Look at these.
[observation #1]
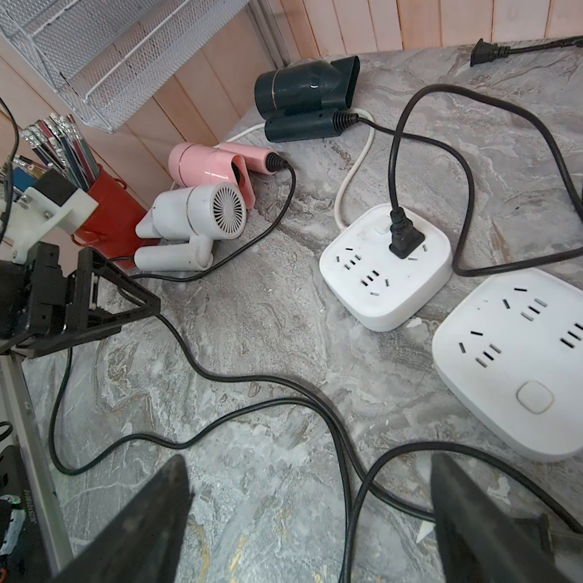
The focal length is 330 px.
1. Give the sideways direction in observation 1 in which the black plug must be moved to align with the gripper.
Left
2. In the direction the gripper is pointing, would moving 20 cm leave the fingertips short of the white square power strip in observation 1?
No
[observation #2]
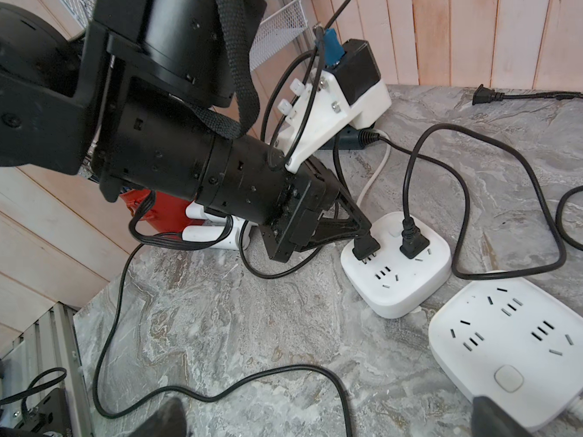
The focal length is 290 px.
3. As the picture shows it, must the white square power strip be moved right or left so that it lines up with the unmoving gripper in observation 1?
Left
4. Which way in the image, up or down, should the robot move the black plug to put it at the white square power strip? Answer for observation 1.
Down
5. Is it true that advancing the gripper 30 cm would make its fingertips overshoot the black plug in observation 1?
Yes
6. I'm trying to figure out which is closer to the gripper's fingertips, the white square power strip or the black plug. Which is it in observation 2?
The white square power strip
